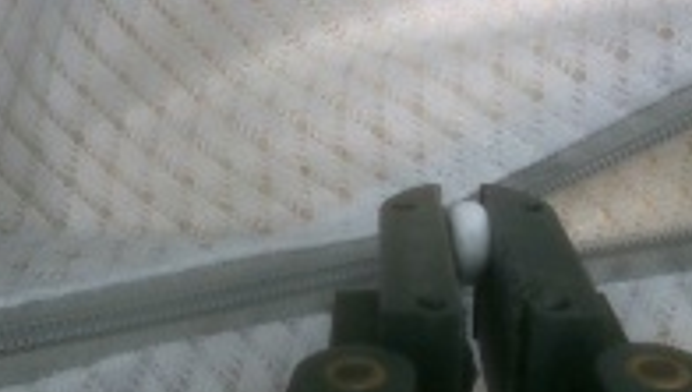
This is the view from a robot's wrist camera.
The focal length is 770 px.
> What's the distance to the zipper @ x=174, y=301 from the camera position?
93 millimetres.
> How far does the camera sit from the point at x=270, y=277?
96 millimetres.
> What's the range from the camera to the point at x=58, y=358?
90 millimetres.
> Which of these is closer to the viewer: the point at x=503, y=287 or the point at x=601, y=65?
The point at x=503, y=287.
